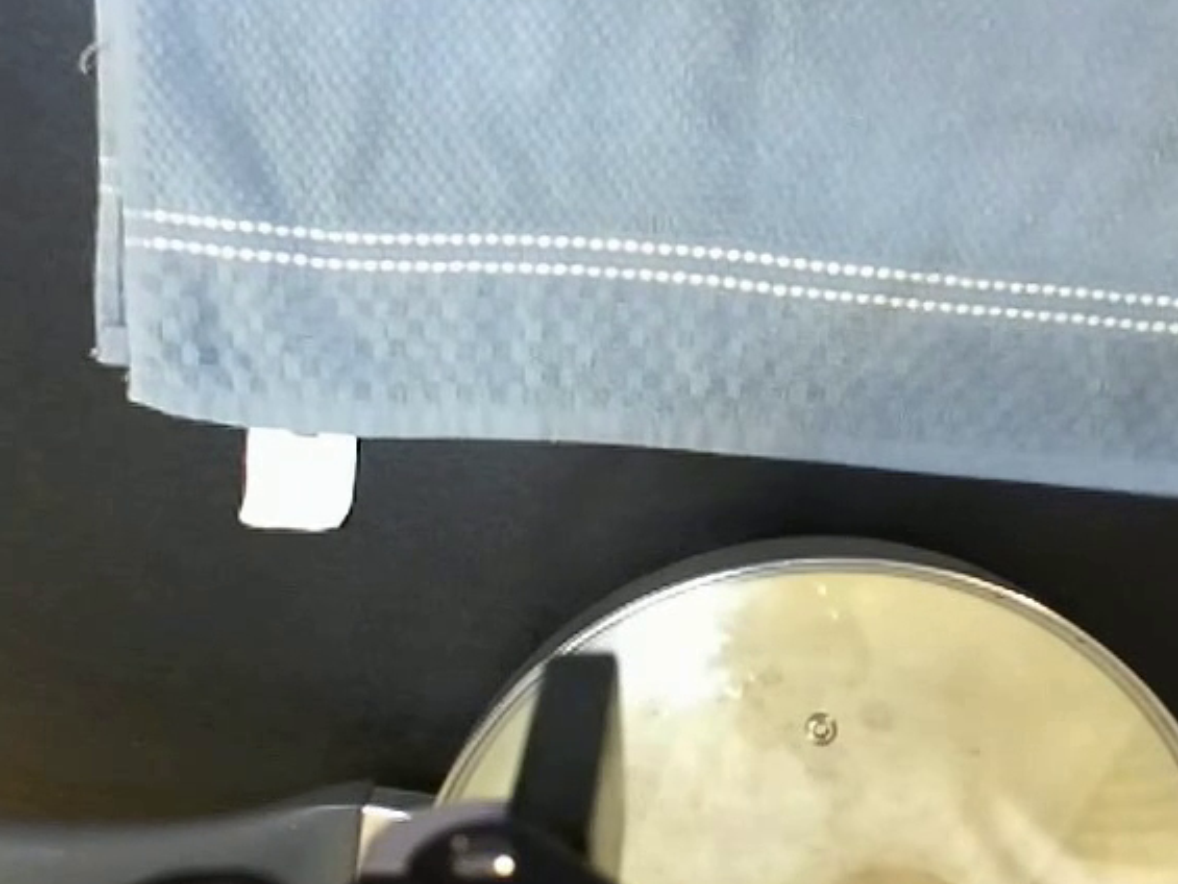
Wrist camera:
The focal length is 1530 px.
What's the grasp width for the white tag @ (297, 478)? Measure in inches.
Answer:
1.5 in
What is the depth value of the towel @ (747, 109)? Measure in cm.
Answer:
50.1 cm
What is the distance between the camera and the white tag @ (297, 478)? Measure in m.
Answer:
0.524 m
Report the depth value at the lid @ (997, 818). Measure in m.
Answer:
0.487 m
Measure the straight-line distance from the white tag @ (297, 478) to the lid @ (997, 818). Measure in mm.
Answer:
262 mm
